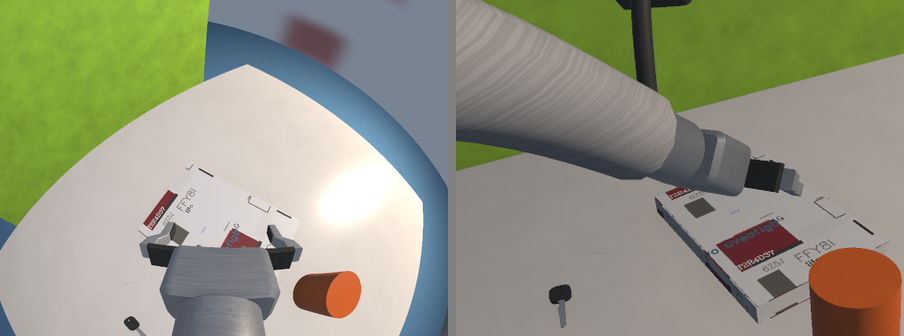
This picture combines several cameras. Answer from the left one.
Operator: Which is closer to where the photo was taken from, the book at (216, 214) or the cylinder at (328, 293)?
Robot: The cylinder, it seems.
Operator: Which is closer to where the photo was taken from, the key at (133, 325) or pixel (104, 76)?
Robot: The key at (133, 325), it seems.
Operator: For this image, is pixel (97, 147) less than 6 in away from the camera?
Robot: Nope
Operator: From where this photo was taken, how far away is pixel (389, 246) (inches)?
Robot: Approximately 9.4 in.
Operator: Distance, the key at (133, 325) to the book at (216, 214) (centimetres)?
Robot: It's about 20.6 cm.
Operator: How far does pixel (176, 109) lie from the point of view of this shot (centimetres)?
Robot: Approximately 36.6 cm.
